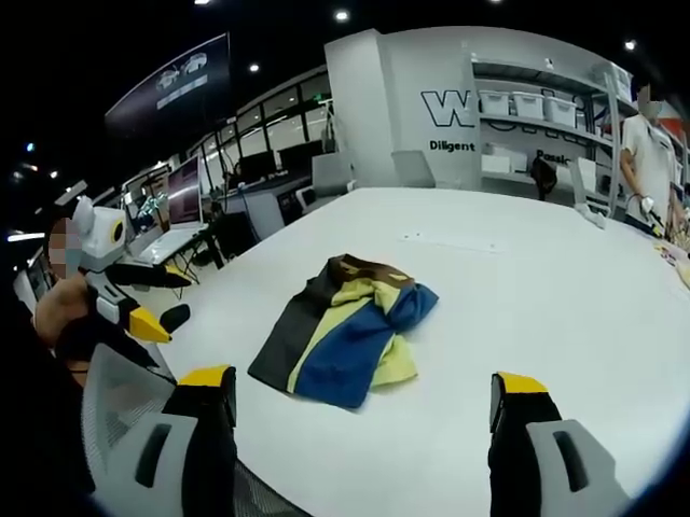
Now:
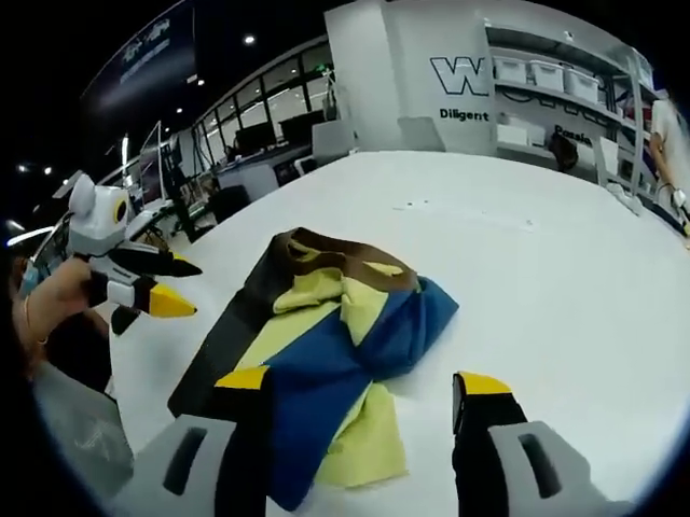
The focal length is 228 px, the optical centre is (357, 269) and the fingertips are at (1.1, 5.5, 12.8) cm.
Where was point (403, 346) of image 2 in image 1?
[409, 314]
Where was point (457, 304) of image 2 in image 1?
[438, 296]
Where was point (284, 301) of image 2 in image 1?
[338, 297]
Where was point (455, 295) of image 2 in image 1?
[438, 292]
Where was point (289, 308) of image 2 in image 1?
[341, 301]
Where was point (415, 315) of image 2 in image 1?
[415, 299]
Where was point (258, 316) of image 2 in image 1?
[316, 309]
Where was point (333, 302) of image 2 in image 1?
[367, 297]
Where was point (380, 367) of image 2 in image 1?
[398, 325]
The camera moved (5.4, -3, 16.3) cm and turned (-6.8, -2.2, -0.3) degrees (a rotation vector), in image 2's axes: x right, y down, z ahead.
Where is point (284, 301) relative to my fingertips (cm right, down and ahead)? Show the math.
Match in image 1: (338, 297)
Lens distortion: small
With the camera's turn undone = (338, 297) rotated by (6.8, 2.2, 0.3) degrees = (347, 270)
Shift in x = 347 - 284 = 63 px
Pixels from centre = 347 - 357 = -10 px
Depth = (focal length × move right - pixels from centre × move ahead) / shift = (228 × 5.4 - (-10) × 16.3) / 63 = (1231.2 - (-163)) / 63 = 1394.2 / 63 = 22.1 cm
Right of the camera ≈ -7.5 cm
Down from the camera ≈ 3.2 cm
Offset = (right, down, depth) - fingertips = (-7.5, 3.2, 22.1) - (1.1, 5.5, 12.8) = (-8.6, -2.3, 9.3) cm
Would closing now pinch that exact spot? no
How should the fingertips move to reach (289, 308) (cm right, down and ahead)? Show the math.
Match in image 1: (341, 301)
Lens distortion: small
With the camera's turn undone = (341, 301) rotated by (6.8, 2.2, 0.3) degrees = (350, 274)
Shift in x = 350 - 289 = 61 px
Pixels from centre = 350 - 357 = -7 px
Depth = (focal length × move right - pixels from centre × move ahead) / shift = (228 × 5.4 - (-7) × 16.3) / 61 = (1231.2 - (-114.1)) / 61 = 1345.3 / 61 = 22.1 cm
Right of the camera ≈ -6.9 cm
Down from the camera ≈ 4.0 cm
Offset = (right, down, depth) - fingertips = (-6.9, 4.0, 22.1) - (1.1, 5.5, 12.8) = (-8.0, -1.5, 9.3) cm
Would closing now pinch that exact spot? no
